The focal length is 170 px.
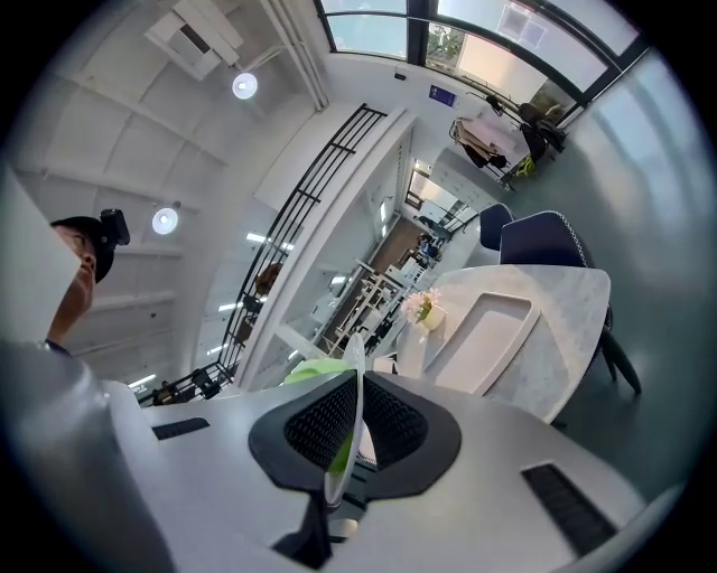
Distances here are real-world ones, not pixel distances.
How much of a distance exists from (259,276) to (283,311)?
1.100m

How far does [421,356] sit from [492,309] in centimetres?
40.0

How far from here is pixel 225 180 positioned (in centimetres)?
321.1

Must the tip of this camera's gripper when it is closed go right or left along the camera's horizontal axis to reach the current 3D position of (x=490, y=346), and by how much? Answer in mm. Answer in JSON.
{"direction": "right", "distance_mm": 357}

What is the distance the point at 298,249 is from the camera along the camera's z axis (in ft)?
9.756

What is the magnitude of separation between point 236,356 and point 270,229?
317.2cm

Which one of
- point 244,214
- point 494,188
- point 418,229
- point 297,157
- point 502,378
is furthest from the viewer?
point 418,229

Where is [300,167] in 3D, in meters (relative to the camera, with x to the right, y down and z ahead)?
(-1.302, -2.753, 3.211)

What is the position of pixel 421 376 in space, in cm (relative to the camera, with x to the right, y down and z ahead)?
(23.7, 32.9, 57.6)

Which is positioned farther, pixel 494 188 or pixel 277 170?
pixel 277 170

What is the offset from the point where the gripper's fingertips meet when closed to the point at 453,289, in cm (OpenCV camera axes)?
(52.9, -5.4, 76.0)

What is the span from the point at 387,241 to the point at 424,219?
61.46 inches

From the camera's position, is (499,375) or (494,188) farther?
(494,188)

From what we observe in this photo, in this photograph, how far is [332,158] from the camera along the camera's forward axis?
3.037m

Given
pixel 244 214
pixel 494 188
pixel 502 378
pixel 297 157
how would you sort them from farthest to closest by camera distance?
1. pixel 244 214
2. pixel 297 157
3. pixel 494 188
4. pixel 502 378

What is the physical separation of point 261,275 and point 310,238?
5.087ft

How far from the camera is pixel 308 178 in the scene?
3.170 m

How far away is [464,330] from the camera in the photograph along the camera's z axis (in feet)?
1.717

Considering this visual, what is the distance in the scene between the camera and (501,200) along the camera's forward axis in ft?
8.977

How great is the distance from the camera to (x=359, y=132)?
287.7cm

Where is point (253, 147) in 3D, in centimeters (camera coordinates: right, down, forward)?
(-264.3, -359.3, 309.2)

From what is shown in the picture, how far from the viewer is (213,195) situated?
3.246 m

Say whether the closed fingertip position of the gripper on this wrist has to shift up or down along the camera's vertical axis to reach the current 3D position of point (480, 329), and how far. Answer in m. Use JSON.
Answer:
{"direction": "down", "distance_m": 0.071}

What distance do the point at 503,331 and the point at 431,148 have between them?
460.5cm

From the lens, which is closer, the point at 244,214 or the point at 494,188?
the point at 494,188

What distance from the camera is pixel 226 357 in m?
3.952

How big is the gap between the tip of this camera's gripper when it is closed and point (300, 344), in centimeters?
352.1
